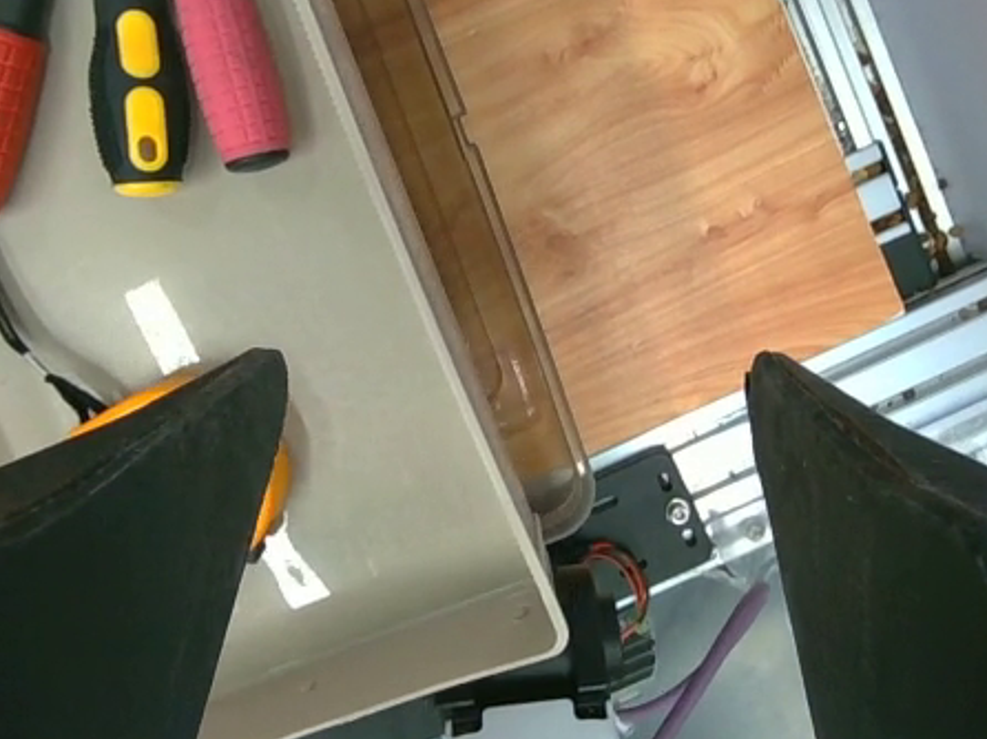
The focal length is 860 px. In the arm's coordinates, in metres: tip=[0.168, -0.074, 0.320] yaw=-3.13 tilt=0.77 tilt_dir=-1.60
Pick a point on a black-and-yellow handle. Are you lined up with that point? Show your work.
Black-and-yellow handle: at (142, 107)
Going straight down, the gripper lands at: (511, 244)
Offset right in the image ≈ -0.099 m
Offset up in the image ≈ 0.053 m
Image right, in the arm's axes = (cos(yaw), sin(yaw)) = (cos(-3.13), sin(-3.13)) = (-1.000, -0.012)
Image up, in the arm's axes = (-sin(yaw), cos(yaw)) = (0.012, -1.000)
Move = offset right * image right + offset up * image up = -0.099 * (-1.000, -0.012) + 0.053 * (0.012, -1.000) = (0.100, -0.052) m
Target = tip + move = (0.168, -0.074) + (0.100, -0.052) = (0.268, -0.126) m
Length of the move = sqrt(0.100^2 + (-0.052)^2) = 0.113 m
Lined up (within 0.02 m)? 0.113 >= 0.02, so no
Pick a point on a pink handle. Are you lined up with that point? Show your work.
Pink handle: at (220, 23)
Going straight down, the gripper lands at: (511, 244)
Offset right in the image ≈ -0.079 m
Offset up in the image ≈ 0.076 m
Image right, in the arm's axes = (cos(yaw), sin(yaw)) = (cos(-3.13), sin(-3.13)) = (-1.000, -0.012)
Image up, in the arm's axes = (-sin(yaw), cos(yaw)) = (0.012, -1.000)
Move = offset right * image right + offset up * image up = -0.079 * (-1.000, -0.012) + 0.076 * (0.012, -1.000) = (0.080, -0.075) m
Target = tip + move = (0.168, -0.074) + (0.080, -0.075) = (0.248, -0.149) m
Length of the move = sqrt(0.080^2 + (-0.075)^2) = 0.110 m
Lined up (within 0.02 m)? 0.110 >= 0.02, so no
